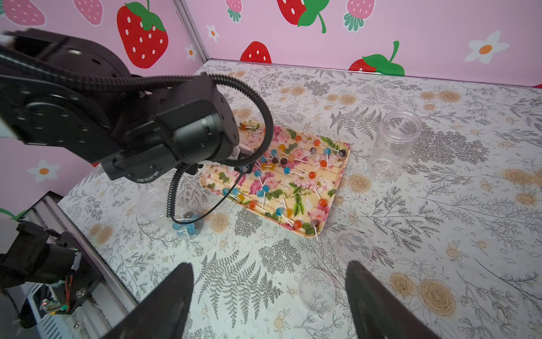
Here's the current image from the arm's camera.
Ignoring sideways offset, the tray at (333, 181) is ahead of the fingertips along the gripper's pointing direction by 11 in.
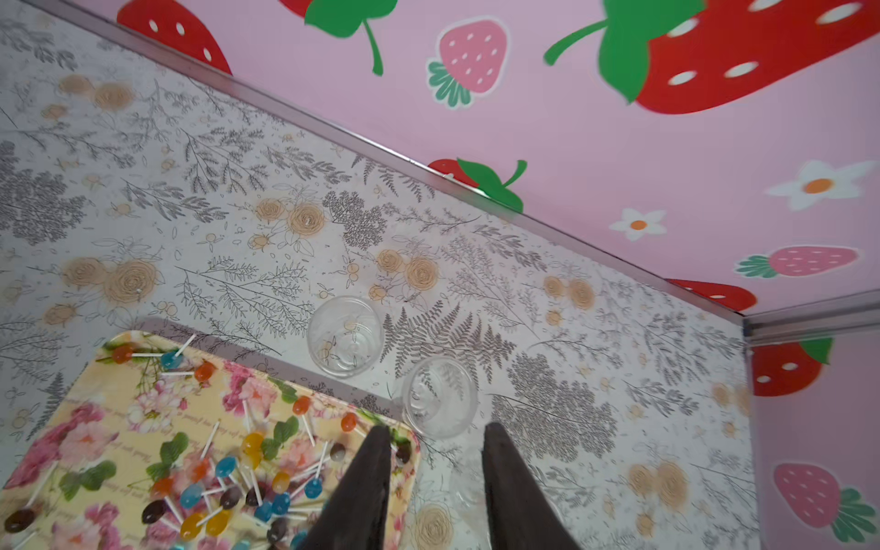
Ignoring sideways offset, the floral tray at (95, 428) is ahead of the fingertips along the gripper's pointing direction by 4 in.
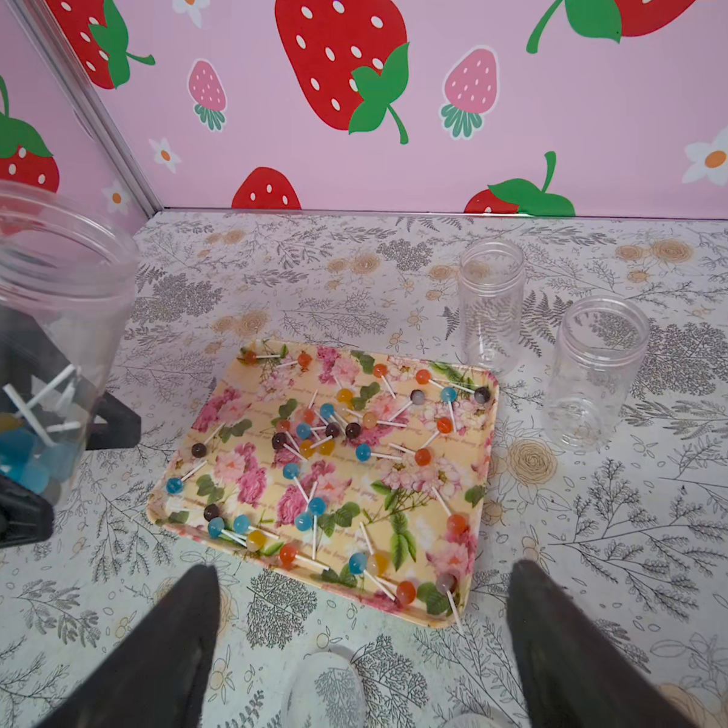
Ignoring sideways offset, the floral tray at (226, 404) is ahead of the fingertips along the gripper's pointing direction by 13 in.
